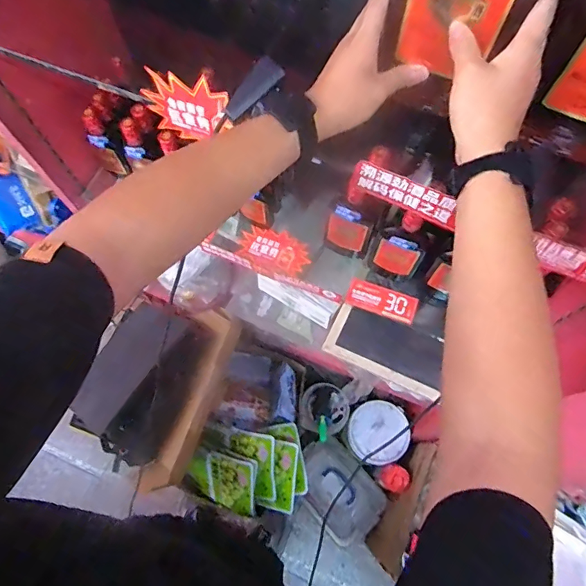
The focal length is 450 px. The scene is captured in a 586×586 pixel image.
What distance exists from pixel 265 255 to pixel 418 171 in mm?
319

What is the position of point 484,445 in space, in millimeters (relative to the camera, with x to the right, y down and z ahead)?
(130, 104, 304)

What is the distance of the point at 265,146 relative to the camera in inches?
15.11

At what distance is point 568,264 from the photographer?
0.439 m

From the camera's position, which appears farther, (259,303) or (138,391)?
(138,391)

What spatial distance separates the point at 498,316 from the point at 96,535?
802 millimetres

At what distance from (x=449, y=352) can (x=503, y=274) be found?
0.072 metres

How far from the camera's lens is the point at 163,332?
1.142m

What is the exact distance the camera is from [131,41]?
814 millimetres

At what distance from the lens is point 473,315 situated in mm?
339

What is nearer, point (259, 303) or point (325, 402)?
point (259, 303)

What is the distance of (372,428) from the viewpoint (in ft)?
3.959

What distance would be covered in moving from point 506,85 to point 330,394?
3.136ft

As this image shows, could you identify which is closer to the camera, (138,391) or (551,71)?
(551,71)

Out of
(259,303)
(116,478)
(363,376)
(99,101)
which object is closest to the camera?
(99,101)

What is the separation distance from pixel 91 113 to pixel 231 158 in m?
0.470

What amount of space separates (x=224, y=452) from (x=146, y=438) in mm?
200

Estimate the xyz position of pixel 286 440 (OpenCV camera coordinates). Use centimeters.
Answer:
(-1.6, 35.3, 106.7)

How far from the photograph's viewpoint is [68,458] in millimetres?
1394

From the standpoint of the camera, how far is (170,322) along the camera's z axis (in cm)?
114.0

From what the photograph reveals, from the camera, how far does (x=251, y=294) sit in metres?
0.912

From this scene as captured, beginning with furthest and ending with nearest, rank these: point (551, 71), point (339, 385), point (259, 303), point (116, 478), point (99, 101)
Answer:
1. point (116, 478)
2. point (339, 385)
3. point (259, 303)
4. point (99, 101)
5. point (551, 71)

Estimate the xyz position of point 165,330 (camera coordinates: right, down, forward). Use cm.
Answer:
(-32.6, 9.5, 114.0)
